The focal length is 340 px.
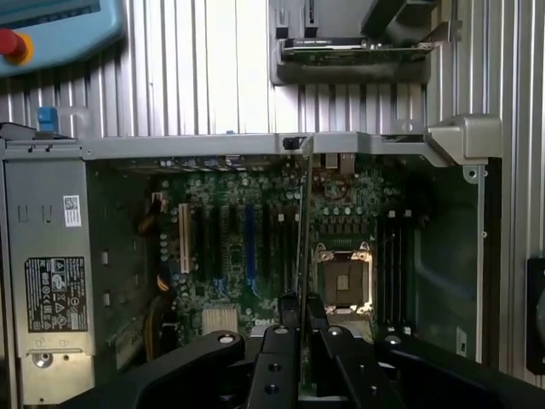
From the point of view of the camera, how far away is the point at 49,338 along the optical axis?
280mm

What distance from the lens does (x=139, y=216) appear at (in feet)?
1.250

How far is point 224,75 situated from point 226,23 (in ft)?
0.219

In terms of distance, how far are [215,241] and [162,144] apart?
0.596 ft

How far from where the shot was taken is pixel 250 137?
269mm

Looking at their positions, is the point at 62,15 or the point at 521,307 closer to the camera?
the point at 62,15

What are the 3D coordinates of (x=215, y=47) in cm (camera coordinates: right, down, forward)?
(-7.3, -20.8, 43.1)

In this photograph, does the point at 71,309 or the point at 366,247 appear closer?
the point at 71,309

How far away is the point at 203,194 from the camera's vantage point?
1.385 ft

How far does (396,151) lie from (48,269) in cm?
31.0

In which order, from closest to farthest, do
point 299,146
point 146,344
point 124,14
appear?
1. point 299,146
2. point 146,344
3. point 124,14

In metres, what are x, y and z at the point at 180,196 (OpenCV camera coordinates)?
(-0.115, -0.015, 0.422)

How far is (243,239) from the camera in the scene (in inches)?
16.74

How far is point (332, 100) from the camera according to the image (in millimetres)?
435

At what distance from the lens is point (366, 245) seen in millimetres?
424

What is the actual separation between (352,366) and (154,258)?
0.375m

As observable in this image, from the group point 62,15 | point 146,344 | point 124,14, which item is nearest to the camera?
point 146,344

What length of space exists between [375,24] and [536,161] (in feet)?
0.915

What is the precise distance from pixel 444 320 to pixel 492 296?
93 millimetres

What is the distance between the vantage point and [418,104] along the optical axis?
1.429ft

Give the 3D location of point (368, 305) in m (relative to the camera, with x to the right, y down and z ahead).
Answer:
(0.123, 0.124, 0.427)

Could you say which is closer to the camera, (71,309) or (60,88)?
(71,309)

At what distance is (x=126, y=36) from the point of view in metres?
0.429
